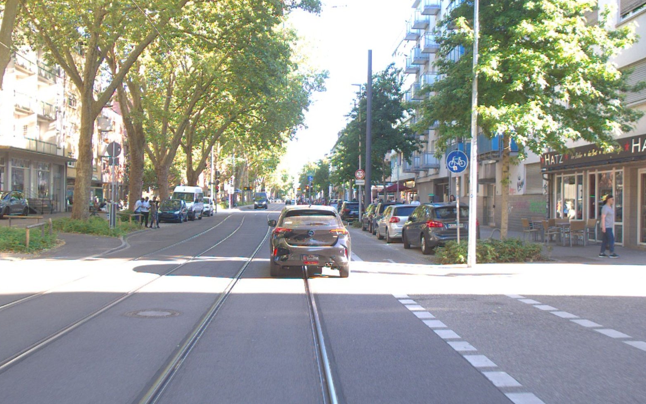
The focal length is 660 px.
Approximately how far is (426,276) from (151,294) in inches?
234

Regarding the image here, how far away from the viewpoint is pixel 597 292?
1163 cm

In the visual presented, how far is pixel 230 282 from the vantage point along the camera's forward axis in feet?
42.0

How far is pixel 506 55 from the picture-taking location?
1705cm

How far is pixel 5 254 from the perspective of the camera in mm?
19716

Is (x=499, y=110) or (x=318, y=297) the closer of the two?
(x=318, y=297)

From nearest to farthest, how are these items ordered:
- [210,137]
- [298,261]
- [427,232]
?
[298,261] → [427,232] → [210,137]

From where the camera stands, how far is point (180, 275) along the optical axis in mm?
13936

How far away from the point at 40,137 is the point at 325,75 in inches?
1117

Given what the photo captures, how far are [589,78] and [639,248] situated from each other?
589cm

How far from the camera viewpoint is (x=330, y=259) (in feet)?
42.9

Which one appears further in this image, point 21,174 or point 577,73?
point 21,174

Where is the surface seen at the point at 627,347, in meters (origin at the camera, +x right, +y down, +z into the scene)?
(3.24, 1.47, 7.09)

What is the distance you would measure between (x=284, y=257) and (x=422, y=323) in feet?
16.0

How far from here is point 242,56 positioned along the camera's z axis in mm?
34642

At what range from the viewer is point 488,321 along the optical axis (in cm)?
873

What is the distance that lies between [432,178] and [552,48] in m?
35.1

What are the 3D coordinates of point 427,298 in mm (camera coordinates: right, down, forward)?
(1703, 1505, 10860)

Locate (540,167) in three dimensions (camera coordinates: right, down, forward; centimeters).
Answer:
(975, -145, 2986)

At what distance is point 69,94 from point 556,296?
59.5 metres

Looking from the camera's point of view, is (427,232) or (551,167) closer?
(427,232)

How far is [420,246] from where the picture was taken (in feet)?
77.7

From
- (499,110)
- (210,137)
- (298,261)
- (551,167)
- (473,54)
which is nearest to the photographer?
(298,261)
